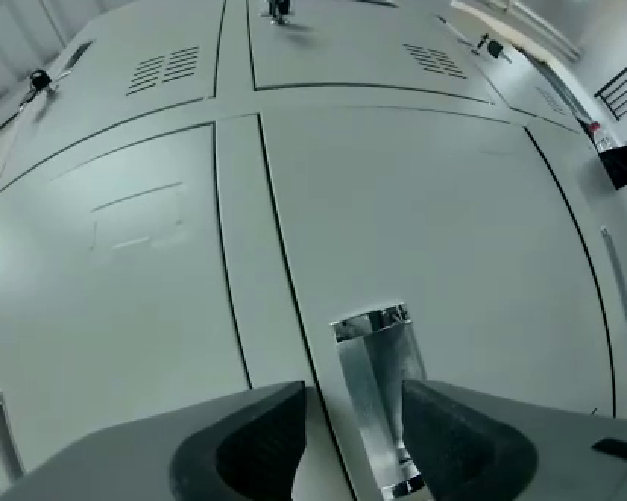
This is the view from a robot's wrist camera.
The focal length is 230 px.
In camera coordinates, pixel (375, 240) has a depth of 13 cm.
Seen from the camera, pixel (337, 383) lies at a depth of 10 cm.
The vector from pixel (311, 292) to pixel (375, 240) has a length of 5 cm.
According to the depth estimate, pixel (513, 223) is 14 cm from the camera.
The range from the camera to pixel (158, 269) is 12 cm.
